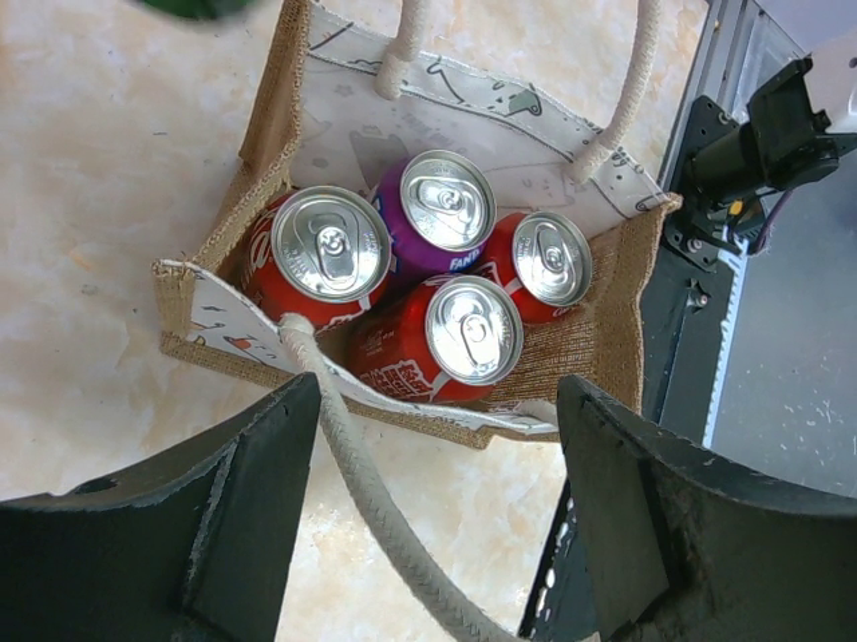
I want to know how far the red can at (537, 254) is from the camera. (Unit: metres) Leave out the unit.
0.275
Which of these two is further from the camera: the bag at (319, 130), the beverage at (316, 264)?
bag
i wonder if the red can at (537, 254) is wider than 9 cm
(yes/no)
no
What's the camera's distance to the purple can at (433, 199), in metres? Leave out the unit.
0.255
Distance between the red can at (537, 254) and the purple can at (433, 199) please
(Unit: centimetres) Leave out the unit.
6.3
